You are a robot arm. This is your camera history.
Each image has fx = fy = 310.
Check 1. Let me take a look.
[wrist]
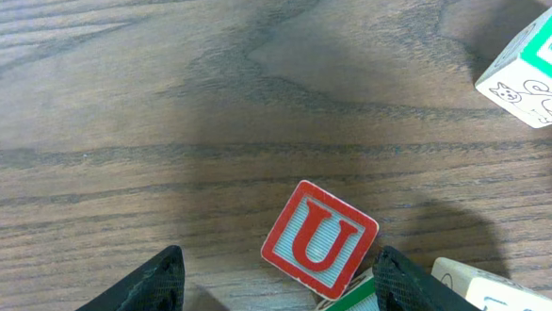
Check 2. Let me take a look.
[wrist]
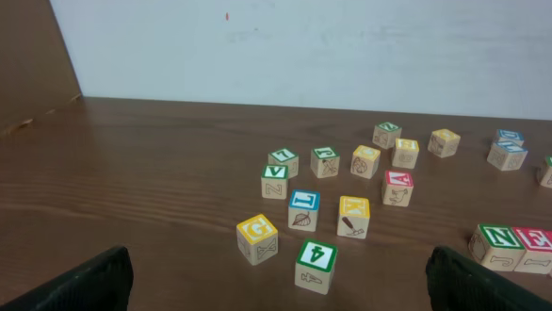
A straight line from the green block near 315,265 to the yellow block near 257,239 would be fifty-seven millimetres long.
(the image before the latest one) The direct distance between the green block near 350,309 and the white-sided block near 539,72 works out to one hundred millimetres.
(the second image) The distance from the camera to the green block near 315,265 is two hundred fifty-five millimetres.
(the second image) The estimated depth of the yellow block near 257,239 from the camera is two hundred seventy-nine millimetres.
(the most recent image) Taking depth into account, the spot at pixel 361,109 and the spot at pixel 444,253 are five hundred forty-seven millimetres apart.
